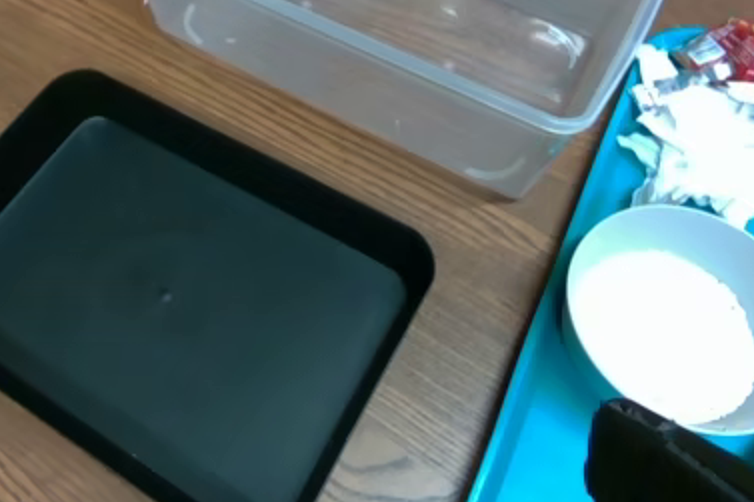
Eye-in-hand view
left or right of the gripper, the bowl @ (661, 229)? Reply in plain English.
I'd say right.
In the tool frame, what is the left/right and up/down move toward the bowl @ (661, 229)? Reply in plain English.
Move the gripper 21.2 centimeters right and 10.5 centimeters down.
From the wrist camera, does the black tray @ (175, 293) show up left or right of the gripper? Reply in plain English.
Left, judging by the image.
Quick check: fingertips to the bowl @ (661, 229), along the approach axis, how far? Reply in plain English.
24.6 centimeters in the pointing direction.
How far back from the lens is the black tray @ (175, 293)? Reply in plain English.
39.0 centimeters or so.
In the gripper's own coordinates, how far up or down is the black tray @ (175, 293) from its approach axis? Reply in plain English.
Go 15.3 centimeters down.
